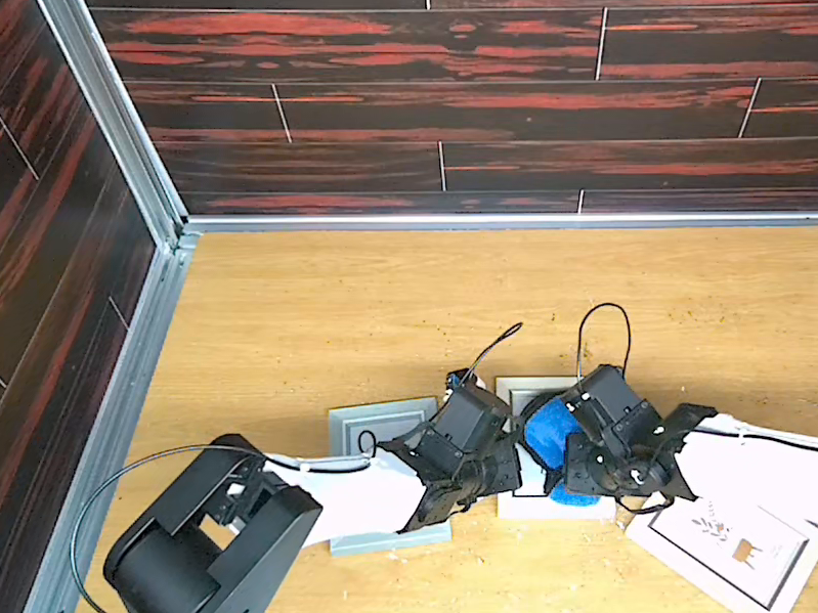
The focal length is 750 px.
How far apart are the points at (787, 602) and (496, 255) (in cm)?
63.1
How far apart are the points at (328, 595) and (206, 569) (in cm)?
41.6
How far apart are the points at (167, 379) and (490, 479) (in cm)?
51.1
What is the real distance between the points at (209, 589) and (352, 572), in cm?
43.2
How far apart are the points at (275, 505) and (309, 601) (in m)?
0.43
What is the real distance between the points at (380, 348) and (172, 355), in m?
0.30
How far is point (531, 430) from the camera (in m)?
0.93
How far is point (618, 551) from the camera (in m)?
0.89
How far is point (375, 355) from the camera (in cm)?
107.7
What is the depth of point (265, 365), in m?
1.07
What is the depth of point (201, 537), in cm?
50.3
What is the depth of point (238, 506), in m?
0.53
